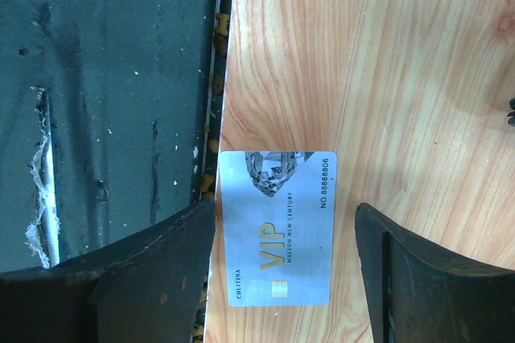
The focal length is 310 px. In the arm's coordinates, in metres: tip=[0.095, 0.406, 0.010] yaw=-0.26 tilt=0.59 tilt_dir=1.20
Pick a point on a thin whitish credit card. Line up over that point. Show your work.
Thin whitish credit card: pixel (277, 184)
Where the gripper would land: (284, 206)
Gap right in the picture: about -0.003 m
Gap up in the picture: about 0.012 m
Picture right, in the arm's axes = (cos(yaw), sin(yaw)) = (cos(-0.26), sin(-0.26)) = (0.966, -0.257)
Picture up, in the arm's axes = (-sin(yaw), cos(yaw)) = (0.257, 0.966)
Move = gap right * picture right + gap up * picture up = -0.003 * (0.966, -0.257) + 0.012 * (0.257, 0.966) = (0.000, 0.012) m
Goal = tip + move = (0.095, 0.406) + (0.000, 0.012) = (0.095, 0.418) m
Length of the move = sqrt(0.000^2 + 0.012^2) = 0.012 m
Lined up before the move (within 0.02 m)? 0.012 < 0.02, so yes
